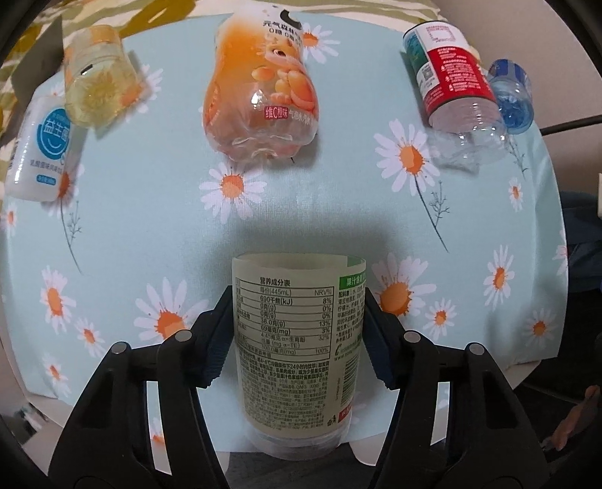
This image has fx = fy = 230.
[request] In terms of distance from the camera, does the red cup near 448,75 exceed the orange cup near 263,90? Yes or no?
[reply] yes
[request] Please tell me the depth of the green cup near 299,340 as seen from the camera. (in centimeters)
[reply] It's 7.6 centimeters away.
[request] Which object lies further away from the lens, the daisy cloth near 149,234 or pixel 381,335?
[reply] The daisy cloth near 149,234 is further.
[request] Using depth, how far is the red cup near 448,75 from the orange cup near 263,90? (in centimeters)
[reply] Roughly 13.7 centimeters in a straight line.
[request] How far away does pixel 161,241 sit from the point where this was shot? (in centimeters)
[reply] 13.0 centimeters or so.
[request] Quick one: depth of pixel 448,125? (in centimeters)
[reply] It's about 12.9 centimeters away.
